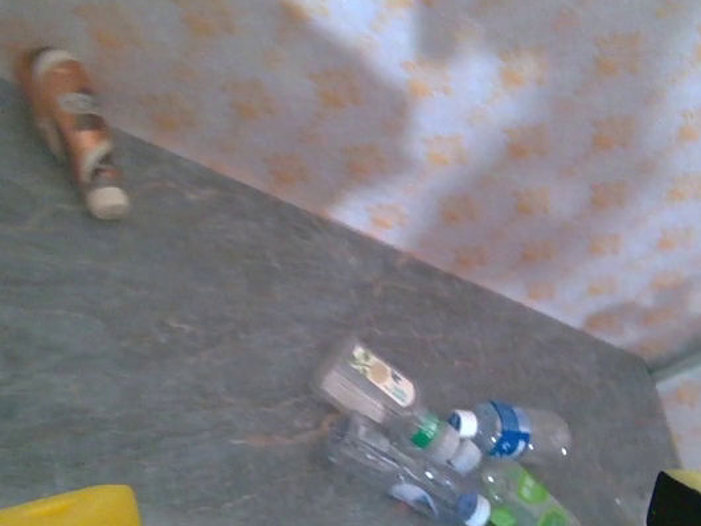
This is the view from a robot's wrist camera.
Query: If the wrist turned the camera away from the orange-brown bottle seen at column 52, row 75, would it be turning left or right?
Result: Right.
Query: Should a planner that only sees the left half of the picture be able to grasp the white cap seen at column 107, row 204?
Result: Yes.
